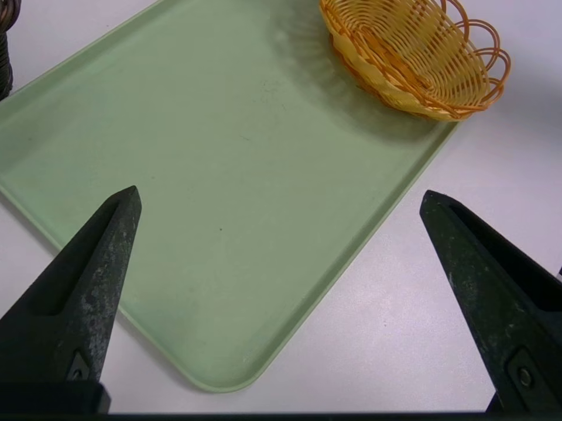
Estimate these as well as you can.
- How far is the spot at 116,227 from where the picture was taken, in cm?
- 9.6 centimetres.
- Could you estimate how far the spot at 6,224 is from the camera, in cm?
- 24.6 centimetres.
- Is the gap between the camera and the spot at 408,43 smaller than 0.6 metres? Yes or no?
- Yes.
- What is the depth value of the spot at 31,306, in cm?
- 7.2 centimetres.
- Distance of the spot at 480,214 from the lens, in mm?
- 335 millimetres.
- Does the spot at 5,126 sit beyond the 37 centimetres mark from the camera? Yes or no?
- No.
